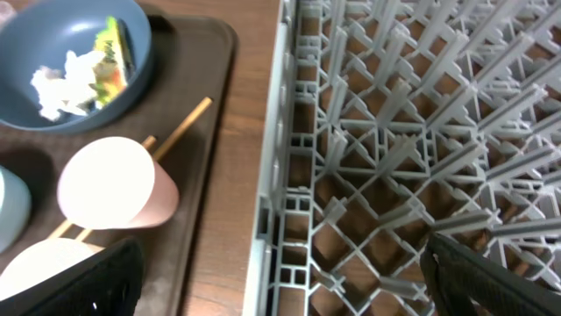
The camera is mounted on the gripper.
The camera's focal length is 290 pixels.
Prompt: depth of the small light-blue bowl at column 14, row 191
Use centimetres. Leave out the unit.
Response: 29.2

Prompt: depth of the brown tray at column 194, row 39
Use centimetres. Leave out the unit.
Response: 38.2

Prompt: What lateral correction lines the TCP up with the brown tray at column 194, row 39, in centimetres?
Response: left by 11.5

Prompt: If the gripper were to line up with the small light-blue bowl at column 14, row 191, would it shift left or right?
Response: left

Prompt: What vertical offset, in the gripper frame, lies between the brown tray at column 194, row 39 and the gripper's approach axis, in centimetres?
Response: up by 5.6

